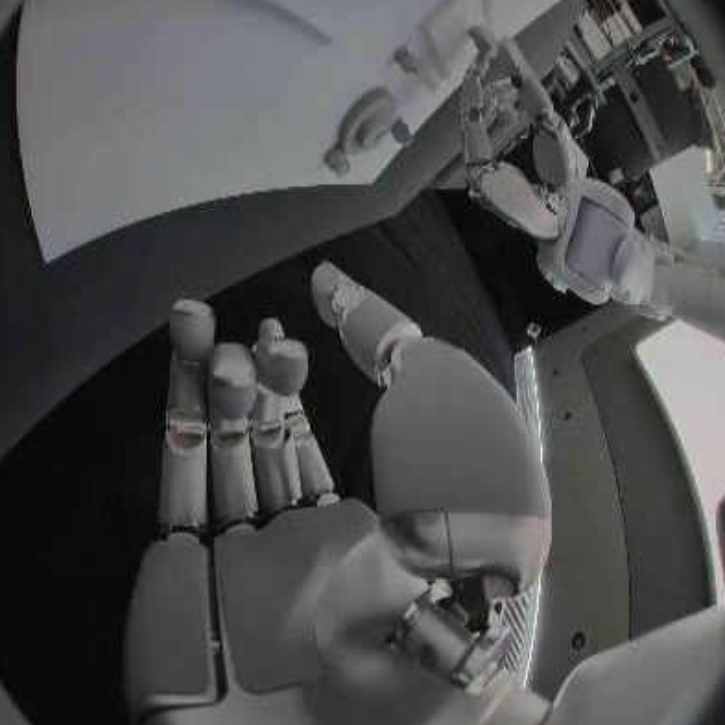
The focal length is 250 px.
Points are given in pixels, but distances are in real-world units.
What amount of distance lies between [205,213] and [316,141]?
0.353ft

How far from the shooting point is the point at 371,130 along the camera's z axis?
18.9 cm

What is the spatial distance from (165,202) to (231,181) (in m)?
0.052

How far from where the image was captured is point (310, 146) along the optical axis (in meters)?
0.182

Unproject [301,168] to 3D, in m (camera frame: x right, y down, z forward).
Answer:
(-0.054, -0.145, 0.202)

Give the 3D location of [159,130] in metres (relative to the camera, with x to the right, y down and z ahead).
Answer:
(-0.097, -0.092, 0.075)

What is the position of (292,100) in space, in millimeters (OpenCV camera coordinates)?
(-43, -140, 126)

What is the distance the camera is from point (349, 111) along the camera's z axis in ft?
0.573

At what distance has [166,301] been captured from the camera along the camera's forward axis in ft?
0.664

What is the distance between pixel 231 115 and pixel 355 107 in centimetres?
11.6

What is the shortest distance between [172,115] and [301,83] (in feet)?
0.277

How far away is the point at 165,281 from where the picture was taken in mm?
181

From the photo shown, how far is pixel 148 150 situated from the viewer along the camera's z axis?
0.253 ft

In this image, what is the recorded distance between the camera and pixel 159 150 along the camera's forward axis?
8.3 cm

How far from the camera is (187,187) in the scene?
11.8 cm

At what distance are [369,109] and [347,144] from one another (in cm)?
3.5

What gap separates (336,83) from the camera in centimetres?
13.7
